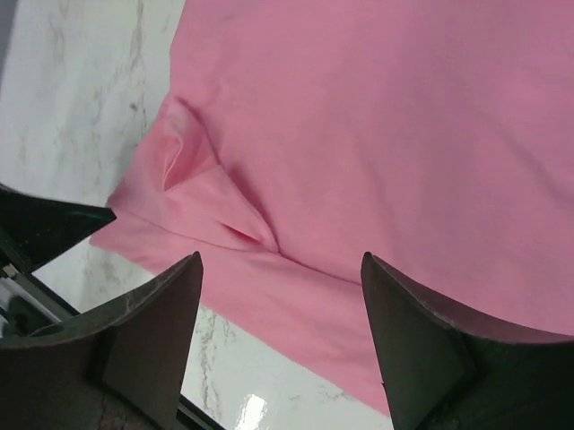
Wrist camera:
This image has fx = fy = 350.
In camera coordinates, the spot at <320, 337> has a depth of 0.324 m.
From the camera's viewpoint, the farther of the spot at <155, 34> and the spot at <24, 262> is the spot at <155, 34>.
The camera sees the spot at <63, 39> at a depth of 0.477 m.
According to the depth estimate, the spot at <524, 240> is 0.256 m from the camera.
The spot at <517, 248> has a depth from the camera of 0.258 m.
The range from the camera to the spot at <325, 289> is 0.320 m.
